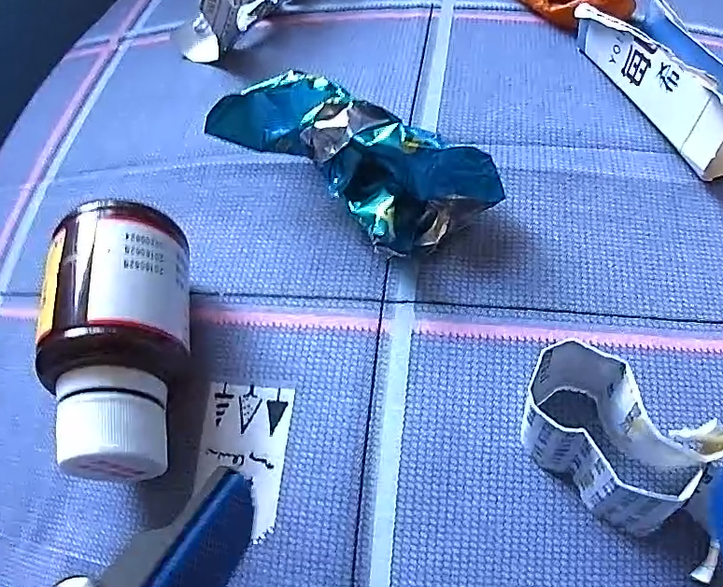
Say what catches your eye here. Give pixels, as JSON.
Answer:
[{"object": "crumpled white strip", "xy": [601, 435]}]

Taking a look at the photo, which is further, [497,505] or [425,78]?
[425,78]

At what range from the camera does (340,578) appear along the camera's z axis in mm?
131

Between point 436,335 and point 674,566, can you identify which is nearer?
point 674,566

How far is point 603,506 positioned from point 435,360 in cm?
5.9

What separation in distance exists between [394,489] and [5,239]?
0.621ft

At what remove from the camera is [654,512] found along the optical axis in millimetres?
112

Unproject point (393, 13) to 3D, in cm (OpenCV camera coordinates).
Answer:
(0.9, -12.4, 23.4)

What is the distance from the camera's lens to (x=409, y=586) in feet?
0.417

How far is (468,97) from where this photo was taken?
7.88 inches

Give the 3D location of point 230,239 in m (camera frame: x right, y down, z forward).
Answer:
(-0.043, -0.018, 0.186)

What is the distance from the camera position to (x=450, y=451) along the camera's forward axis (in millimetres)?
141

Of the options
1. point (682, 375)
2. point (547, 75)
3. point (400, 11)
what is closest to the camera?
point (682, 375)

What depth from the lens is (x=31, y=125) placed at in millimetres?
245

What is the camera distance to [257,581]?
0.437 ft

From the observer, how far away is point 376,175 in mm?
162

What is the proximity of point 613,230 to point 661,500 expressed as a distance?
3.48 inches

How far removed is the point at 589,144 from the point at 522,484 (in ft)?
0.385
